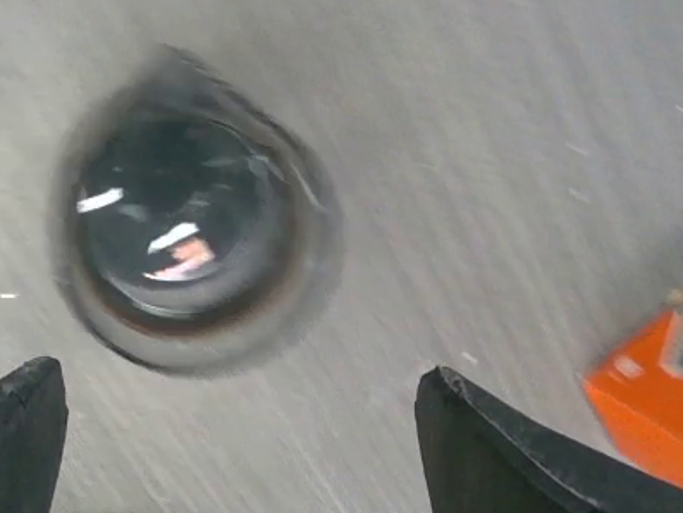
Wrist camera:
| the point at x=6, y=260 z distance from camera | 29.5 centimetres |
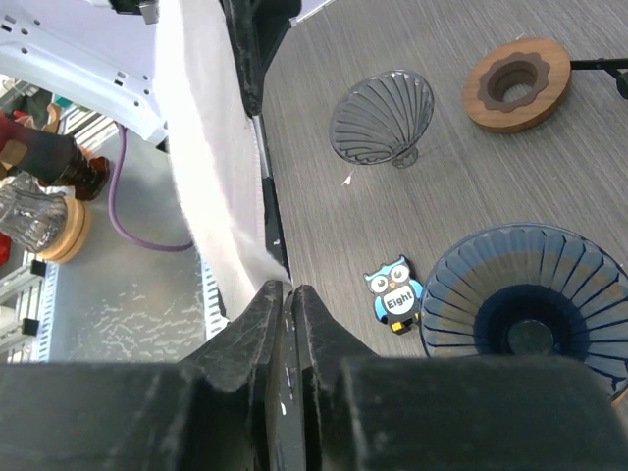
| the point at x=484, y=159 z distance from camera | 44.9 centimetres |
